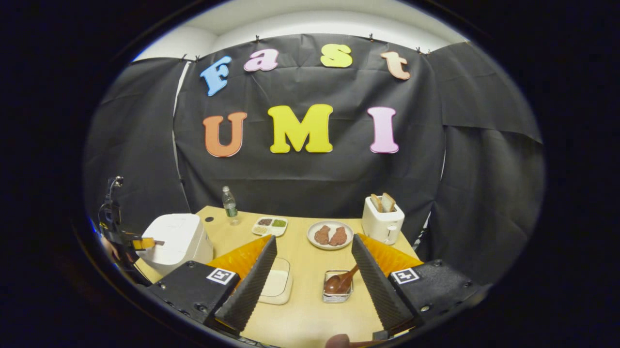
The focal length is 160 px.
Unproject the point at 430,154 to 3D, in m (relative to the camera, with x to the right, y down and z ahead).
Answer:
(0.746, -0.155, 0.756)

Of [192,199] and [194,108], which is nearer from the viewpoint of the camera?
[194,108]

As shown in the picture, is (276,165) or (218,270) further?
(276,165)

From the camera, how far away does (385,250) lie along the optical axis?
0.103 m

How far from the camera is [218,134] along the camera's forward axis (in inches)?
31.03

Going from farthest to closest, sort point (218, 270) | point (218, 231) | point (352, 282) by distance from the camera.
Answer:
point (218, 231), point (352, 282), point (218, 270)

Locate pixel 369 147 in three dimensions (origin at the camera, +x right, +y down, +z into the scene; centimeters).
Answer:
(32.5, -18.4, 81.3)

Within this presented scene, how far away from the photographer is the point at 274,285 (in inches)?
13.57

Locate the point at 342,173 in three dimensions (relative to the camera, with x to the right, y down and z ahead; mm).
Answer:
(175, -16, 859)

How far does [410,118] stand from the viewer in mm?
736

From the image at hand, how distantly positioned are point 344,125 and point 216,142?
756mm

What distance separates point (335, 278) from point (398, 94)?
1049 mm

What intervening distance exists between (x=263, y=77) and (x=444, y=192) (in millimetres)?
1384

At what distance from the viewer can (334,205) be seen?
0.905 meters

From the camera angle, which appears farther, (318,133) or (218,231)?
(318,133)

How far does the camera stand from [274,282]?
0.359 metres

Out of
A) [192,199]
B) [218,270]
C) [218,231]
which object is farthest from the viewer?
[192,199]

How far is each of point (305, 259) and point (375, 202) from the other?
369 mm

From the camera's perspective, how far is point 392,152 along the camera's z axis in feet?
2.638

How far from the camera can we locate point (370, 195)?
87.5cm

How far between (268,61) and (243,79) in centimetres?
20.6

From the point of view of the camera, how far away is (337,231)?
2.109ft

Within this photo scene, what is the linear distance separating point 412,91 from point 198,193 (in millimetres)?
1602
